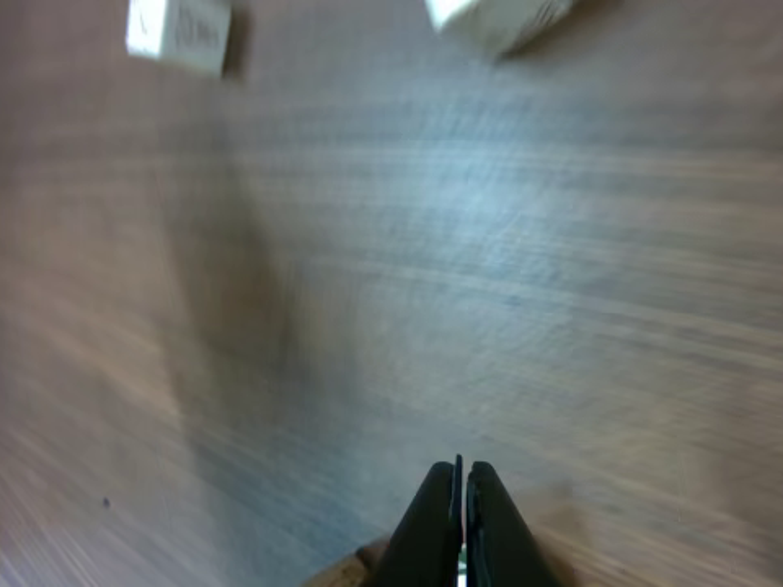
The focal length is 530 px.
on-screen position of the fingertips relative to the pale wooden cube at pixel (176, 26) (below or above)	below
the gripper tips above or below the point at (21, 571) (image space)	above
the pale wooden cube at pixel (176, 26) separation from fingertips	23 cm
